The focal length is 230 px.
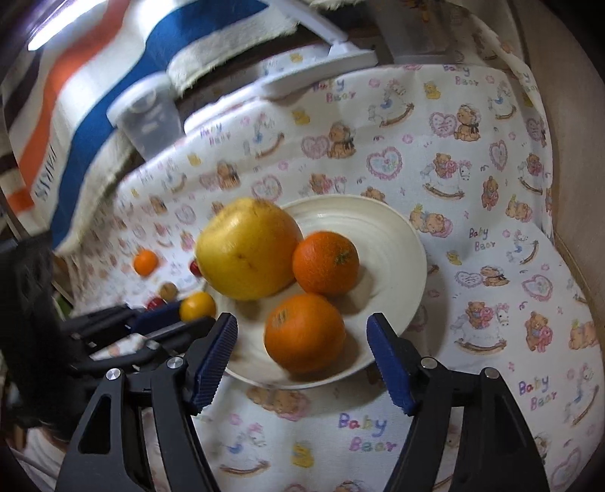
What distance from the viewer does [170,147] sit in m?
0.240

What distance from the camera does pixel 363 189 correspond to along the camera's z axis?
0.747 ft

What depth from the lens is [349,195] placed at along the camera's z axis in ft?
0.747

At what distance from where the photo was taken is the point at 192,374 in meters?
0.067

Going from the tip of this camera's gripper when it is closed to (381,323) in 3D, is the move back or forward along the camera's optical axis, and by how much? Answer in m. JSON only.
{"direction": "back", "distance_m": 0.030}

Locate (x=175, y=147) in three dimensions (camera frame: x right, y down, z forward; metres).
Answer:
(-0.154, -0.131, 0.229)

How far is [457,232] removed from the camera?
0.189m

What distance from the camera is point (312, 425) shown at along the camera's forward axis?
0.118m

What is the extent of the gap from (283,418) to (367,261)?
0.138 metres

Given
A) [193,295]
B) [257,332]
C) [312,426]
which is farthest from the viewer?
[257,332]

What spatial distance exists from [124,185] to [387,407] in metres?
0.412

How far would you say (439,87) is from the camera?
0.476 ft

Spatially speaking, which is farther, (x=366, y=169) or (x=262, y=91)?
(x=366, y=169)

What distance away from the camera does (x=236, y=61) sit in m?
0.243

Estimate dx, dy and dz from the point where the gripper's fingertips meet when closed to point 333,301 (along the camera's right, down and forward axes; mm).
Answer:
(22, -2, 44)

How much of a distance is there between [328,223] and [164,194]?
0.737 feet

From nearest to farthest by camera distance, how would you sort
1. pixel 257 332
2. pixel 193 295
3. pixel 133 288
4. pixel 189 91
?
pixel 193 295 → pixel 257 332 → pixel 189 91 → pixel 133 288

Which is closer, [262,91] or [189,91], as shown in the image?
[262,91]

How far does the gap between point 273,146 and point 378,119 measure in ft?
0.354

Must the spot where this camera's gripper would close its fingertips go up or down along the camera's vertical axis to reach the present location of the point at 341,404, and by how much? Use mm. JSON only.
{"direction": "down", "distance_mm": 56}

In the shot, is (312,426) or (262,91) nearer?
(312,426)

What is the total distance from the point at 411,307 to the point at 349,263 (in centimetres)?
5.2

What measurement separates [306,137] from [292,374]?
20.6 cm

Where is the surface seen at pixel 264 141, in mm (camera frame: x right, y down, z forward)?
(-38, -116, 215)

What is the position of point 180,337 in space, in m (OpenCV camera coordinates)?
(-0.076, 0.051, 0.125)

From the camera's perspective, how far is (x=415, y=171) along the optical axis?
195mm

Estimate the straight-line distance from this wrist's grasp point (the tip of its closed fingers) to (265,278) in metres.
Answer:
0.052
